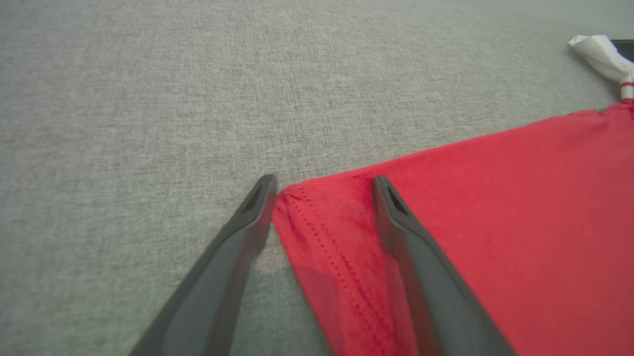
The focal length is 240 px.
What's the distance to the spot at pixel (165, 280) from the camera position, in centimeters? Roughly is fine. About 8cm
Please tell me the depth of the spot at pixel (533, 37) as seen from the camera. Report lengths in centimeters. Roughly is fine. About 19cm
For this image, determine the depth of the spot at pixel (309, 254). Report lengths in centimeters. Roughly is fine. About 8cm
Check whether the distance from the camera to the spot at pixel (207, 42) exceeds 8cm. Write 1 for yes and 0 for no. 1
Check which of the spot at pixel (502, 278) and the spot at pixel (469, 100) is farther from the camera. The spot at pixel (469, 100)
